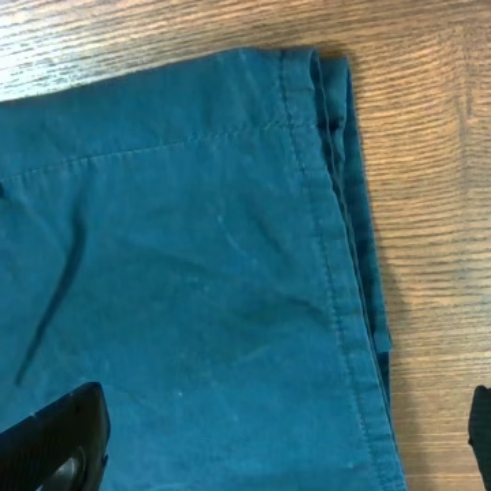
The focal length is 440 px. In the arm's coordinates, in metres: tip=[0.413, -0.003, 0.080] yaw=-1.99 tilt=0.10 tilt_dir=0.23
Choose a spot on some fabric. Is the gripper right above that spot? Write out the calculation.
Fabric: at (122, 243)
Where the gripper would land: (313, 255)
Error right in the image ≈ -0.080 m
Error up in the image ≈ 0.002 m
Image right, in the arm's axes = (cos(yaw), sin(yaw)) = (cos(-1.99), sin(-1.99)) = (-0.407, -0.913)
Image up, in the arm's axes = (-sin(yaw), cos(yaw)) = (0.913, -0.407)
Move = error right · image right + error up · image up = -0.080 · (-0.407, -0.913) + 0.002 · (0.913, -0.407) = (0.034, 0.072) m
New position = tip + move = (0.413, -0.003) + (0.034, 0.072) = (0.447, 0.069) m
Distance to move = √(0.034² + 0.072²) = 0.080 m
Lined up (within 0.02 m)? 0.080 ≥ 0.02, so no
